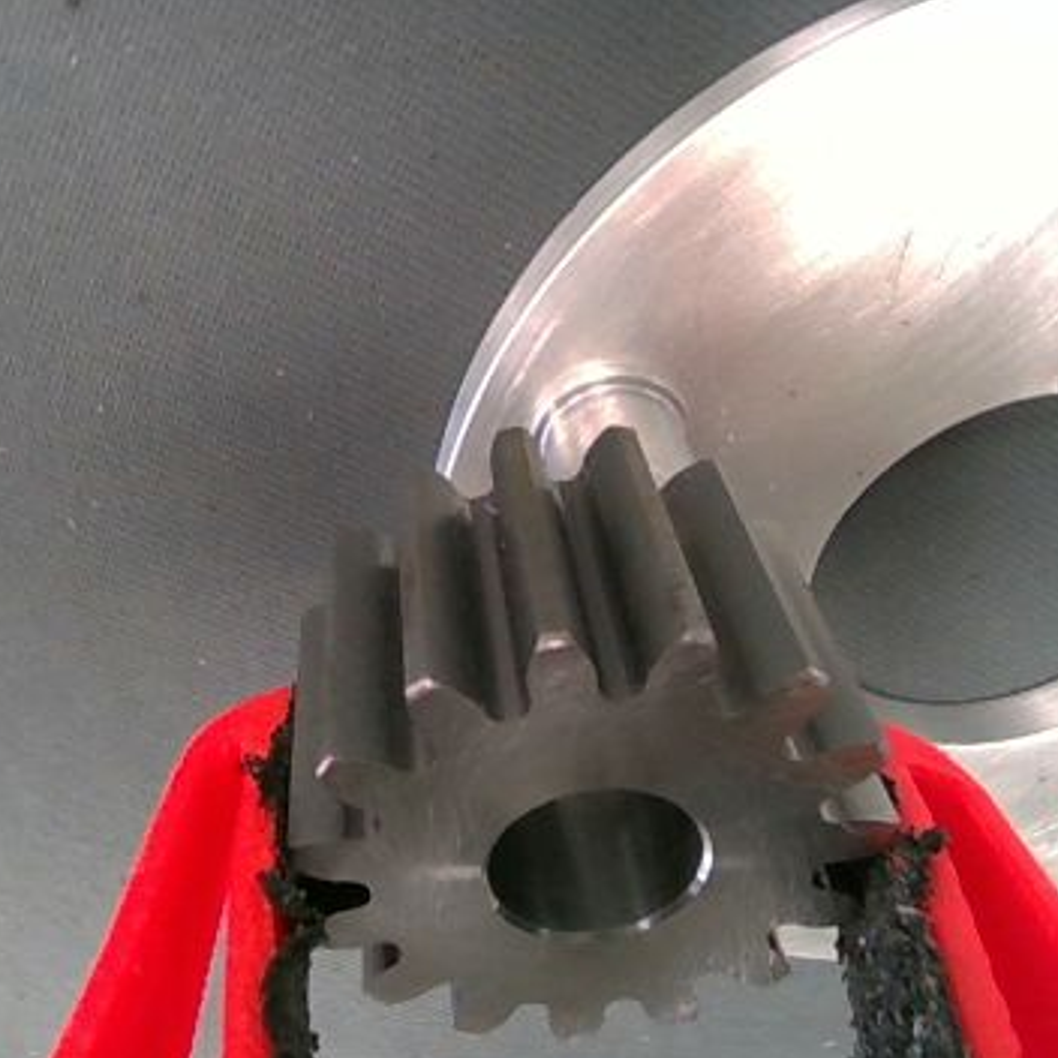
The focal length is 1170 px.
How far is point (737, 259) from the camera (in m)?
0.110
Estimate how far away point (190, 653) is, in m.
0.140
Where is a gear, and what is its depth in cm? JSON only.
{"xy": [590, 740], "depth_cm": 7.2}
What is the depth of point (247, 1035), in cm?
7.0
